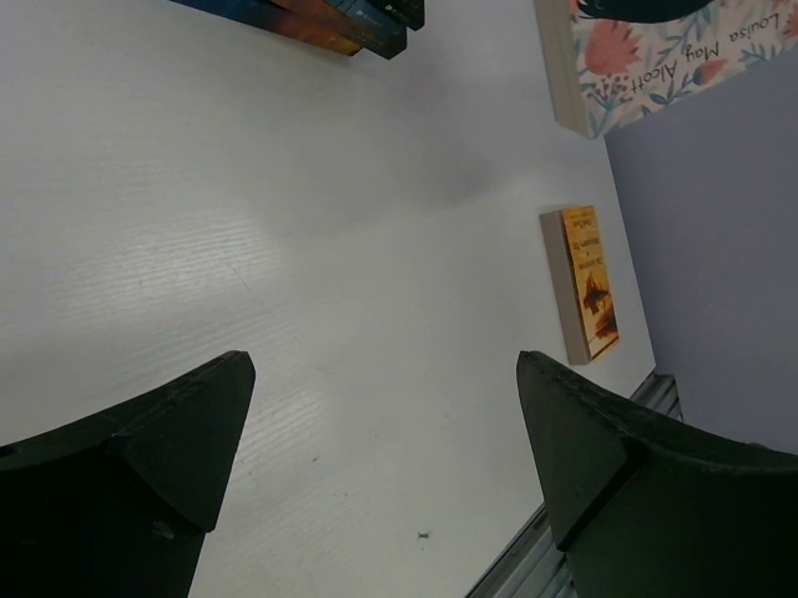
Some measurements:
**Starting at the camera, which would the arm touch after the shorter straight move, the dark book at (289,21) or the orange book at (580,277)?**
The dark book.

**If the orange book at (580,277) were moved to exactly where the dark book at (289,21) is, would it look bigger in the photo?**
Yes.

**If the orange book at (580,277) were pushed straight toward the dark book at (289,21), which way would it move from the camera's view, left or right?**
Left.

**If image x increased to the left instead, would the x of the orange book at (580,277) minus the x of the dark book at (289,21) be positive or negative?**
Negative.

